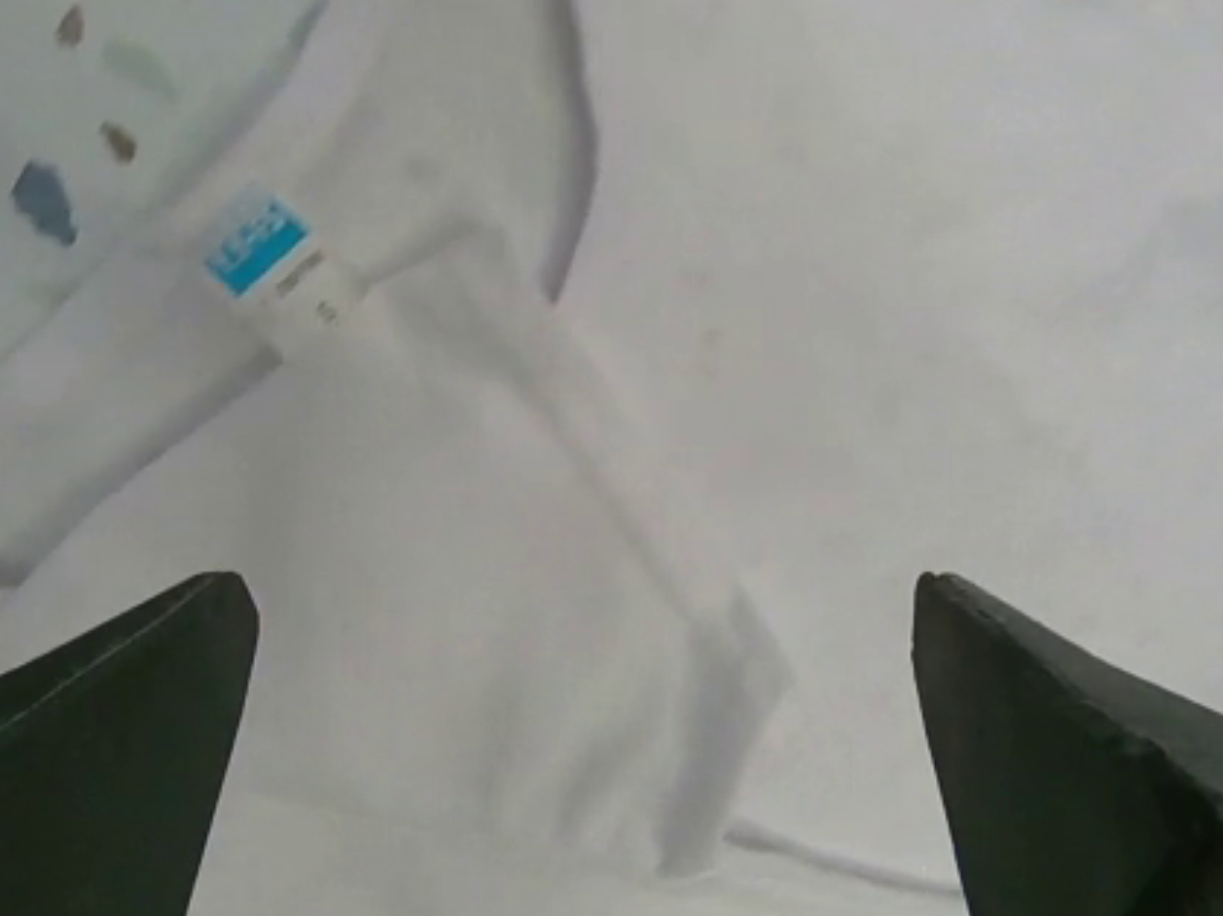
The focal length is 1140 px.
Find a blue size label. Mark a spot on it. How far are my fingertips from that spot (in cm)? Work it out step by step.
Where the fingertips would meet: pixel (577, 597), depth ≈ 14.8 cm
Blue size label: pixel (261, 237), depth ≈ 23.0 cm
Ahead = object depth - fingertip depth = 23.0 - 14.8 = 8.2 cm
Right of the fingertips ≈ -6.9 cm
Down from the fingertips ≈ -5.9 cm
Distance = √(ahead² + right² + down²) = √(8.2² + (-6.9)² + (-5.9)²) = 12.2 cm
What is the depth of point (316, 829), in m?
0.266
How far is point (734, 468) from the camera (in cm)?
28.7
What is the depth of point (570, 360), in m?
0.263
